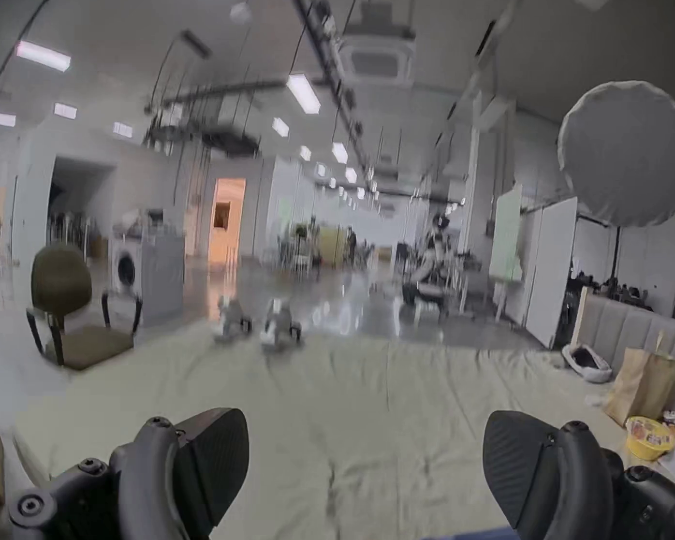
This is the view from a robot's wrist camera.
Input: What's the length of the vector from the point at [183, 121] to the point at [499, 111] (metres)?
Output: 7.275 m
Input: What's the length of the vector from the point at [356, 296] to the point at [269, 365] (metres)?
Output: 3.906 m
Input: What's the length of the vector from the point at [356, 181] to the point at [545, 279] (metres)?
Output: 5.768 m
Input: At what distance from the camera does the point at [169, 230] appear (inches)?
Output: 94.3 in
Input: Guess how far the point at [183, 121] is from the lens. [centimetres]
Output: 592.2 cm
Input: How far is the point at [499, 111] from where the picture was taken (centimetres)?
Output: 371.3 cm
